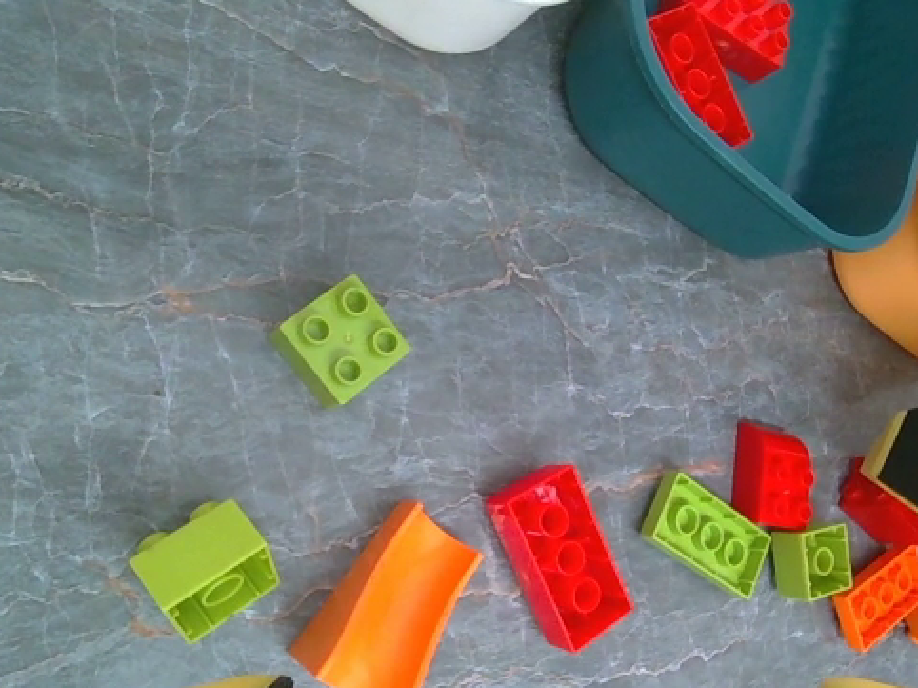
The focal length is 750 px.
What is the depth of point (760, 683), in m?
0.356
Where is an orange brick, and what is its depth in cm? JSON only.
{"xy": [890, 587], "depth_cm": 39.1}
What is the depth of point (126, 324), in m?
0.227
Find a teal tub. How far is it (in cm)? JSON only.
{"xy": [827, 172], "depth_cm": 37.0}
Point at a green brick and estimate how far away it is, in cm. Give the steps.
Pixel: (341, 344)
Opposite edges: (299, 376), (382, 309)
Apparent size = √((382 - 299)² + (376 - 309)²) = 107 px
Physical size ≈ 3.5 cm
Depth = focal length · physical size / apparent size = 750 · 3.5 / 107 = 24.5 cm
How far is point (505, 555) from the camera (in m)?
0.290
